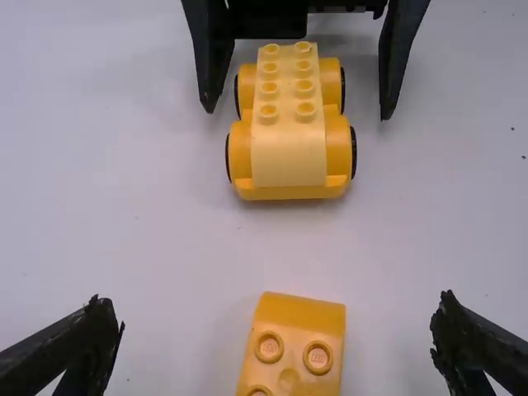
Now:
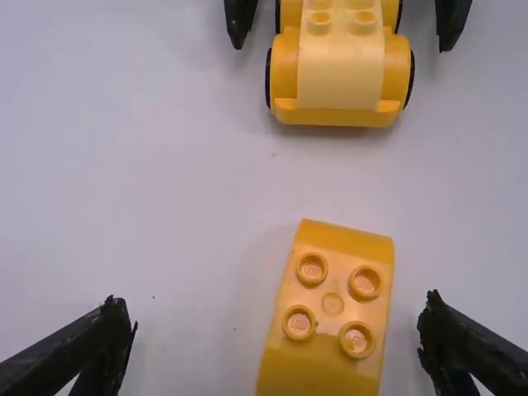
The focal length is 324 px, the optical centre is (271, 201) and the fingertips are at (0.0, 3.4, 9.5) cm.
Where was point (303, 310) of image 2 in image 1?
[262, 390]
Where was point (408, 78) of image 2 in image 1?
[351, 154]
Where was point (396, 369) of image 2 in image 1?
out of view
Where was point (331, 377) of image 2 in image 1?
out of view
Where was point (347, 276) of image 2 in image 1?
[301, 352]
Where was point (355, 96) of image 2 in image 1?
[305, 174]
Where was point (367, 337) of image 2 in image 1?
out of view
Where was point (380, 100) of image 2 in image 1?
[327, 175]
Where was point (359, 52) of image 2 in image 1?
[303, 138]
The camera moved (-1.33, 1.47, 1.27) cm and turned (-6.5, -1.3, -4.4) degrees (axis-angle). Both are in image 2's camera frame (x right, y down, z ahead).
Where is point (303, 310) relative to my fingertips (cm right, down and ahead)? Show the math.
Same point in image 1: (262, 390)
Lens distortion: small
Without the rotation = (262, 390) rotated by (6.5, 1.3, 4.4) degrees = (257, 343)
Parallax in x = 257 − 303 = -46 px
Pixels from centre = 257 − 271 = -14 px
Depth = (focal length × move right − pixels from centre × move ahead) ÷ parallax = (324 × (-1.33) − (-14) × 1.27) ÷ (-46) = (-430.92 − (-17.78)) ÷ (-46) = -413.14 ÷ (-46) = 9.0 cm
Right of the camera = (x − centre x) × depth ÷ focal length = (303 − 271) × 9.0 ÷ 324 = 0.9 cm
Down from the camera = (y − centre y) × depth ÷ focal length = (310 − 201) × 9.0 ÷ 324 = 3.0 cm
Offset = (right, down, depth) − fingertips = (0.9, 3.0, 9.0) − (0.0, 3.4, 9.5) = (0.9, -0.4, -0.5) cm
Between the fingers? yes
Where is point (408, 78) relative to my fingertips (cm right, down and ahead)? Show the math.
Same point in image 1: (351, 154)
Lens distortion: small
Without the rotation = (351, 154) rotated by (6.5, 1.3, 4.4) degrees = (366, 122)
Parallax in y = 122 − 78 = 44 px
Pixels from centre = 122 − 201 = -79 px
Depth = (focal length × move down − pixels from centre × move ahead) ÷ parallax = (324 × 1.47 − (-79) × 1.27) ÷ 44 = (476.28 − (-100.33)) ÷ 44 = 576.61 ÷ 44 = 13.1 cm
Right of the camera = (x − centre x) × depth ÷ focal length = (408 − 271) × 13.1 ÷ 324 = 5.5 cm
Down from the camera = (y − centre y) × depth ÷ focal length = (78 − 201) × 13.1 ÷ 324 = -5.0 cm
Offset = (right, down, depth) − fingertips = (5.5, -5.0, 13.1) − (0.0, 3.4, 9.5) = (5.5, -8.4, 3.6) cm
Between the fingers? no
